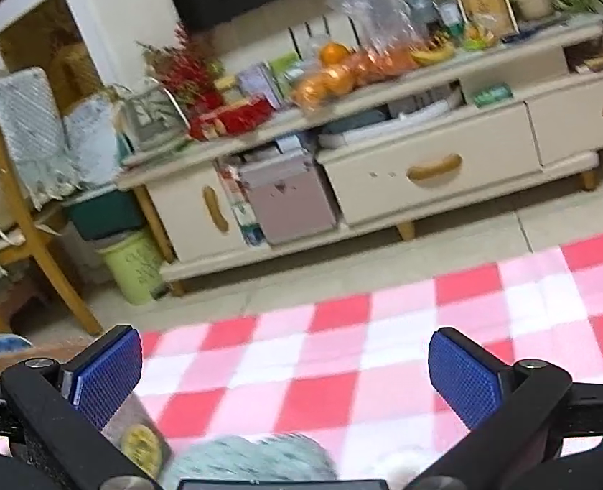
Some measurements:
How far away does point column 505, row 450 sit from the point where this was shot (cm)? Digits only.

7.4

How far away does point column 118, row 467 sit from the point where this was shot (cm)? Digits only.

7.0

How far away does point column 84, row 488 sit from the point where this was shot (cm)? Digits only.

6.4

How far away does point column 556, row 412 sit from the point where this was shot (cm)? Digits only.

8.8

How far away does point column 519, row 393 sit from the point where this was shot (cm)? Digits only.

9.2

